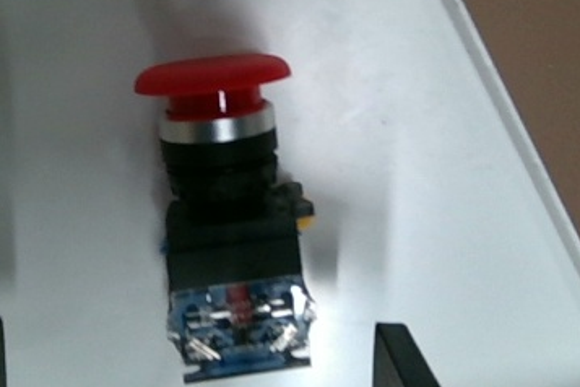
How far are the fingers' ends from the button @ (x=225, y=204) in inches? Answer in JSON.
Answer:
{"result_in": 1.5}
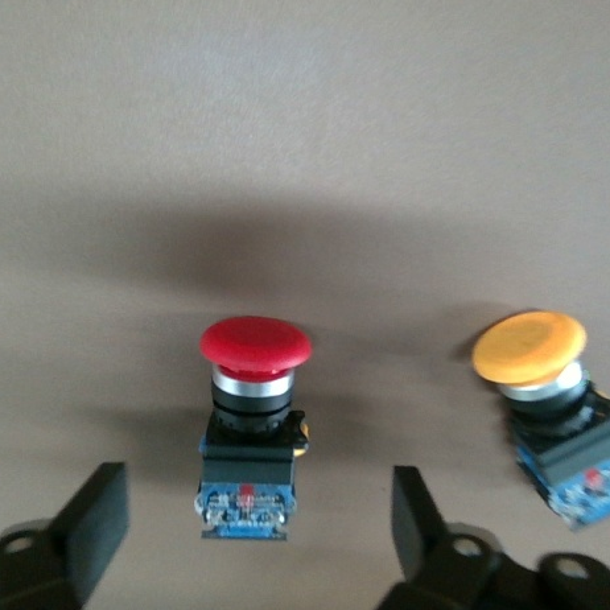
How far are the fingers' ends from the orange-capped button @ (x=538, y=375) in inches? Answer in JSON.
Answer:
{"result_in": 4.0}
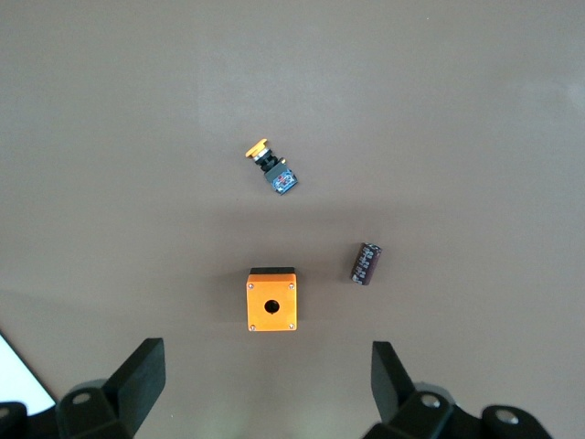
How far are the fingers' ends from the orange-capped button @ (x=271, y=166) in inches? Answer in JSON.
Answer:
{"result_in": 14.7}
